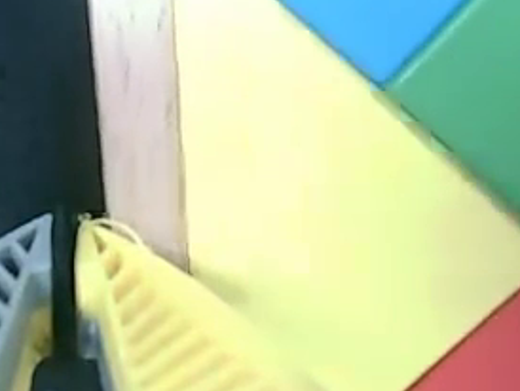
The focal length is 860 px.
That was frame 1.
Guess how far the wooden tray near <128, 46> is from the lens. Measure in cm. 11.1 centimeters
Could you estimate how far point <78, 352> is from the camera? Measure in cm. 12.7 centimeters
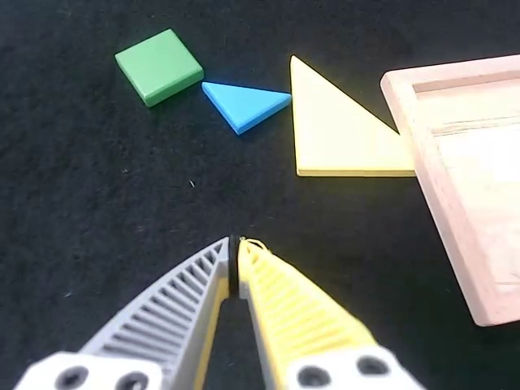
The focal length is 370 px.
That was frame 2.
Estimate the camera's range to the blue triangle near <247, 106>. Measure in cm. 18.8 centimeters
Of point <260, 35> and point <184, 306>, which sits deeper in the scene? Point <260, 35>
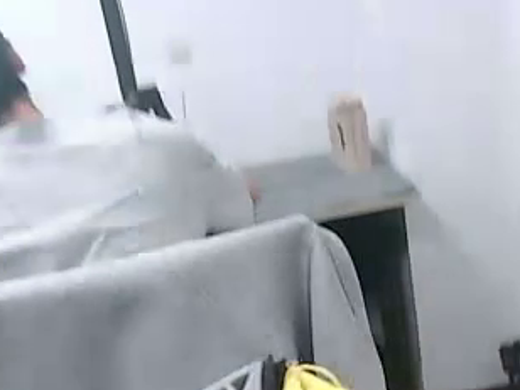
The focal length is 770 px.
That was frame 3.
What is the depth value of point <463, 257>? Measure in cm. 225.4 centimeters
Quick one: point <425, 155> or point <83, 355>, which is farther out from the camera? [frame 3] Point <425, 155>
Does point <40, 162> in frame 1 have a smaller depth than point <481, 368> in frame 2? Yes
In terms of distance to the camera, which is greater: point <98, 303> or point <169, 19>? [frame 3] Point <169, 19>
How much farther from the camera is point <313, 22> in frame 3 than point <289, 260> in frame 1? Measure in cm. 214.5 centimeters
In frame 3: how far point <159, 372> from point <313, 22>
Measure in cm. 169.0 centimeters
